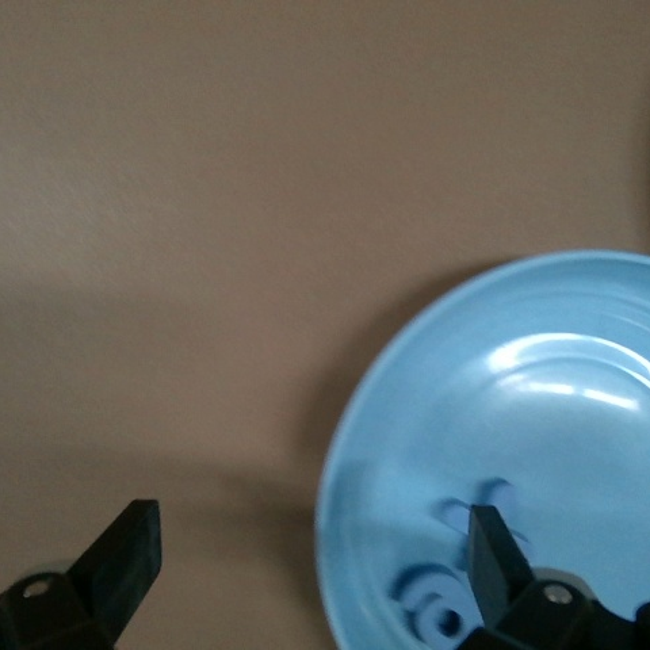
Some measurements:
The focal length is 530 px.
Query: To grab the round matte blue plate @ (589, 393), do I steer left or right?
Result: right
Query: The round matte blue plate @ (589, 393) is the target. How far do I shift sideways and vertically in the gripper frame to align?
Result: 10.6 cm right / 3.3 cm up
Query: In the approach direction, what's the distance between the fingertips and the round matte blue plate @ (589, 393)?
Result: 4.7 cm
